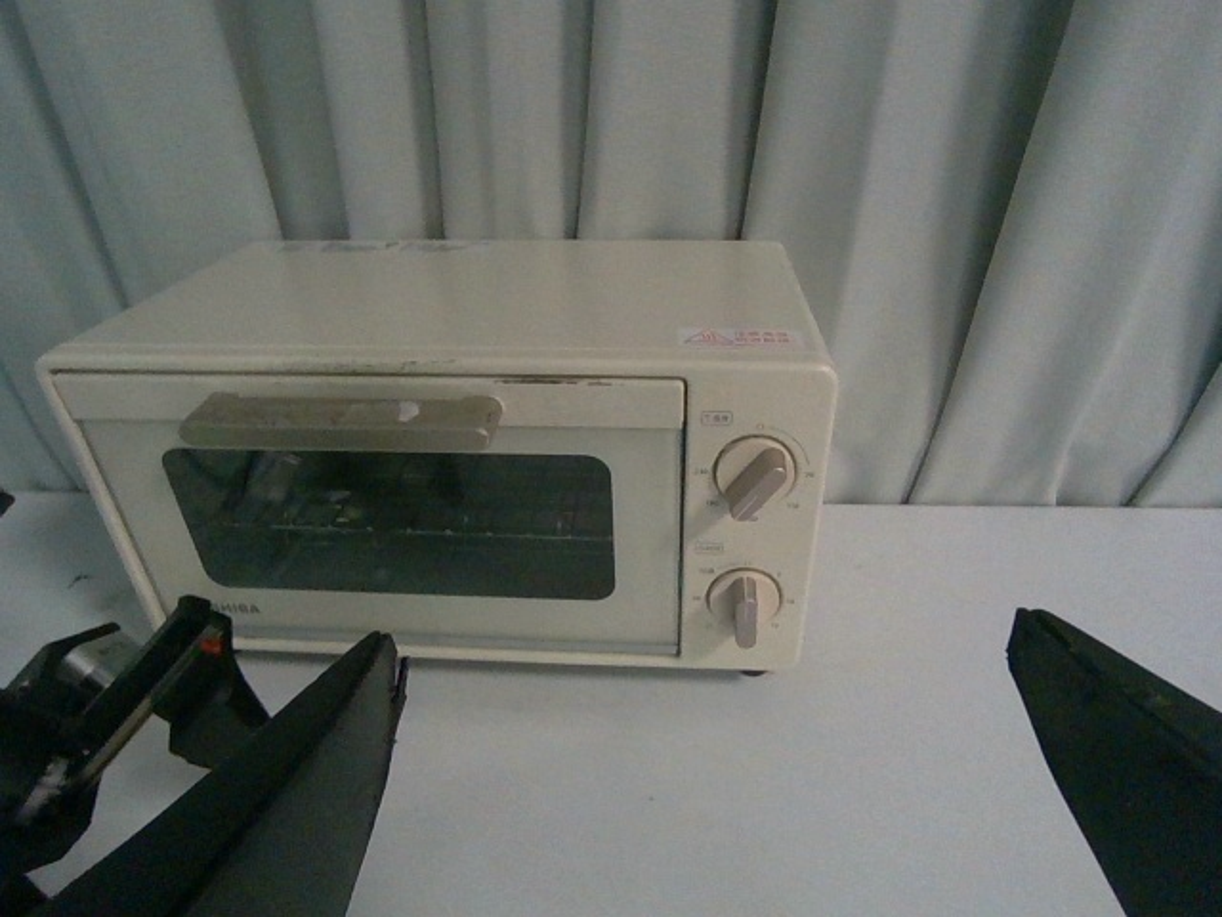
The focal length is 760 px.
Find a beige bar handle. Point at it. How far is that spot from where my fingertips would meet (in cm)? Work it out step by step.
Where the fingertips would meet: pixel (672, 638), depth: about 10.0 cm
Beige bar handle: pixel (344, 417), depth: about 31.6 cm
Forward = object depth - fingertip depth = 31.6 - 10.0 = 21.6 cm
Right of the fingertips: about -11.9 cm
Down from the fingertips: about -4.4 cm
Straight-line distance = sqrt(forward^2 + right^2 + down^2) = sqrt(21.6^2 + (-11.9)^2 + (-4.4)^2) = 25.1 cm
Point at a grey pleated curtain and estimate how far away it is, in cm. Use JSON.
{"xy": [917, 230], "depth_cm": 47.8}
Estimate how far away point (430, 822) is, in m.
0.367
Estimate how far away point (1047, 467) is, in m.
0.568
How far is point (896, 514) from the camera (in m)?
0.588
